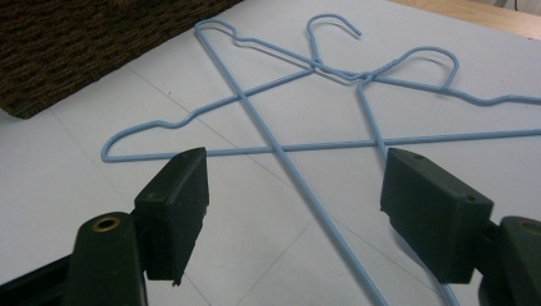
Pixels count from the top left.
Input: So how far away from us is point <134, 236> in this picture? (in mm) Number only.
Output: 62
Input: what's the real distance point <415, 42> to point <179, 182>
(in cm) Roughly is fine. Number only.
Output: 32
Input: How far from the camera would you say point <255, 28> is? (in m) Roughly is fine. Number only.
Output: 0.35
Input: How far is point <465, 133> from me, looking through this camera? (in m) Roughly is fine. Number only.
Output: 0.22
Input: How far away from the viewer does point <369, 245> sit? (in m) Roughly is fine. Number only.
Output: 0.18
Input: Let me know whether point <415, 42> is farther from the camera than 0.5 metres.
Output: no
